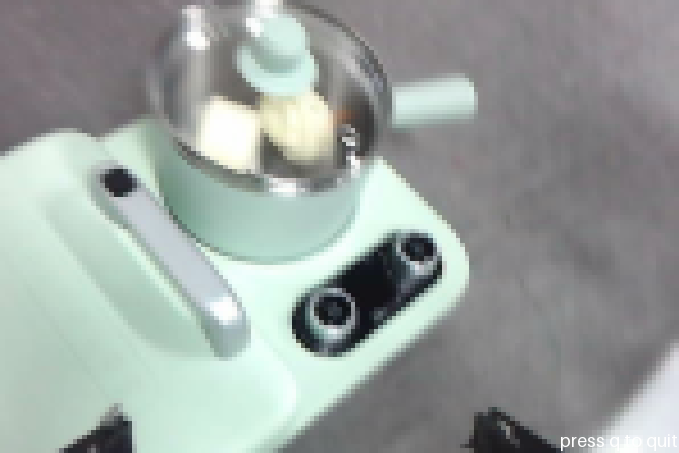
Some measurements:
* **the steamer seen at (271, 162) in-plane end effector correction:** Left 1 in, then up 0 in.
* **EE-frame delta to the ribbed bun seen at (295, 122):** Left 0 in, then up 1 in, then forward 12 in.
